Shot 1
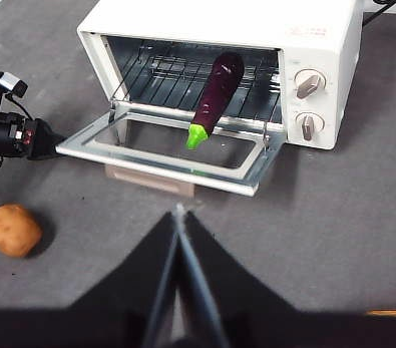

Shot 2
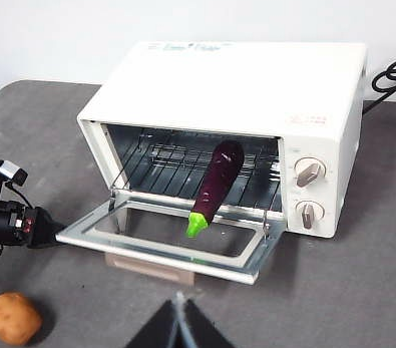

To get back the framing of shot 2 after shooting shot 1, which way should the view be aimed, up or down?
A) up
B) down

A

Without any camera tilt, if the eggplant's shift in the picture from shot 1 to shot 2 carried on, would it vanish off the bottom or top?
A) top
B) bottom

B

